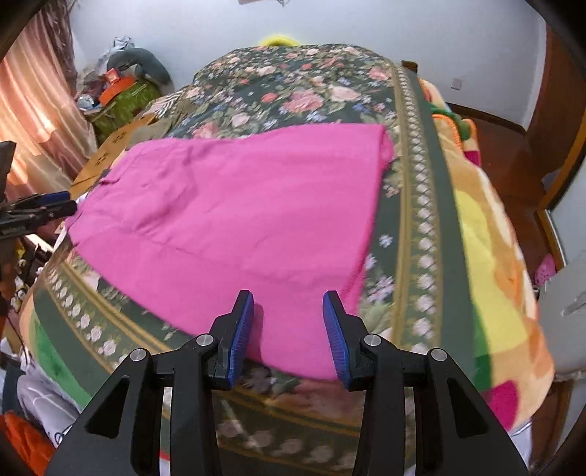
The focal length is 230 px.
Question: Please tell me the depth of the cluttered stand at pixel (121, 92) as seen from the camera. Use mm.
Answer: 974 mm

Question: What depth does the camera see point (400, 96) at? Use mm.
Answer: 300 mm

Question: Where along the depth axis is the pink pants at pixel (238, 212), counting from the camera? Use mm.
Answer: 179 mm

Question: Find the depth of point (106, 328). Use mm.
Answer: 107 mm

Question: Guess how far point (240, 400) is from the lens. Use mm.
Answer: 94 mm

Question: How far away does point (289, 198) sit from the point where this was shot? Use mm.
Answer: 188 mm

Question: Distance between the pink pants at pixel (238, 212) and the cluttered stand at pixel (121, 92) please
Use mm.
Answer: 1695 mm

